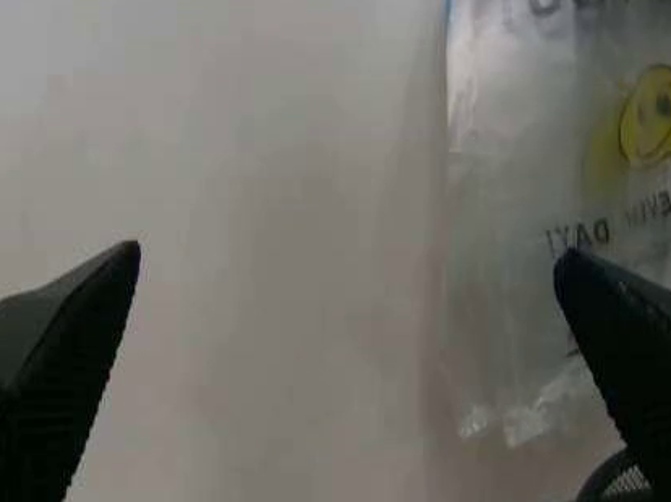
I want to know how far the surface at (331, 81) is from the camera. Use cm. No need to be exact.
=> Approx. 42 cm
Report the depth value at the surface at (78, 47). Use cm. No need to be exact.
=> Approx. 38 cm
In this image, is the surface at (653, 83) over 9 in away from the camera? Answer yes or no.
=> Yes
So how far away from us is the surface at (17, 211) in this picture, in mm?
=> Approx. 403 mm
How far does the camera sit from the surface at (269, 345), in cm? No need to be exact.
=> Approx. 47 cm
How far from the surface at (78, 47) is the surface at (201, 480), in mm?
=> Approx. 307 mm
